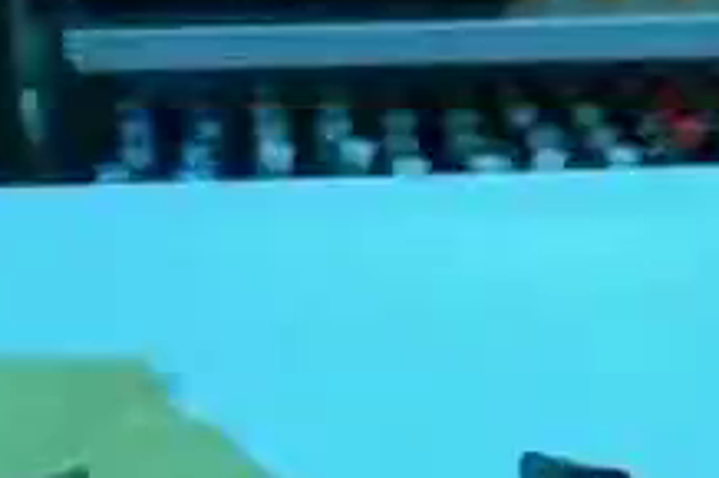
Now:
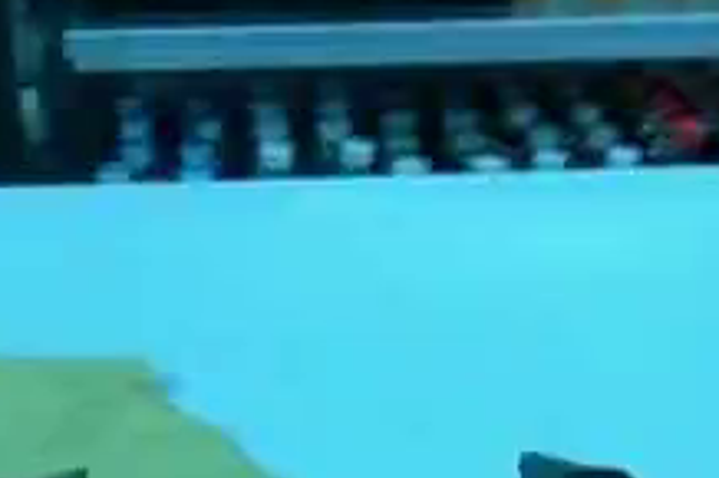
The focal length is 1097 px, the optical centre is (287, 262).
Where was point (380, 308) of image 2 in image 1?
[418, 288]
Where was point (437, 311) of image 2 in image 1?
[458, 290]
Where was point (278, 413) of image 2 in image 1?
[356, 345]
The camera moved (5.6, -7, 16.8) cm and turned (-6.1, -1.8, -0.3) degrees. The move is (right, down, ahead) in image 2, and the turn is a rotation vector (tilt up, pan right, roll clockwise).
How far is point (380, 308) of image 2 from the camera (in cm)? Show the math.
In image 1: (418, 288)
Lens distortion: small
Corrected for the turn = (418, 288) rotated by (6.1, 1.8, 0.3) degrees = (454, 172)
Disparity in y = 172 - 308 = -136 px
Pixels from centre = 172 - 262 = -90 px
Depth = (focal length · move down - pixels from centre · move ahead) / disparity = (1097 · (-7) - (-90) · 16.8) / (-136) = (-7679 - (-1512)) / (-136) = -6167 / (-136) = 45.3 cm
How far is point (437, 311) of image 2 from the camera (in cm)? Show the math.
In image 1: (458, 290)
Lens distortion: small
Corrected for the turn = (458, 290) rotated by (6.1, 1.8, 0.3) degrees = (494, 174)
Disparity in y = 174 - 311 = -137 px
Pixels from centre = 174 - 262 = -88 px
Depth = (focal length · move down - pixels from centre · move ahead) / disparity = (1097 · (-7) - (-88) · 16.8) / (-137) = (-7679 - (-1478.4)) / (-137) = -6200.6 / (-137) = 45.3 cm
